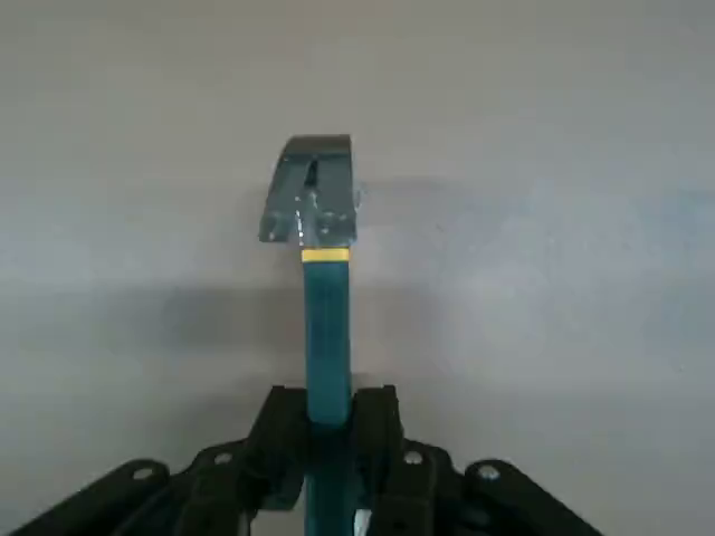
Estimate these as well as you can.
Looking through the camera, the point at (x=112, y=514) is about 8.5 cm away.
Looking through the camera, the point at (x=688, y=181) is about 20.4 cm away.
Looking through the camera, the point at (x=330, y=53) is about 20.8 cm away.
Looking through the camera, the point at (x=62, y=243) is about 20.7 cm away.
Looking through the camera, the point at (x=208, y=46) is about 20.9 cm away.
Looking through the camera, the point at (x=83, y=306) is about 20.5 cm away.
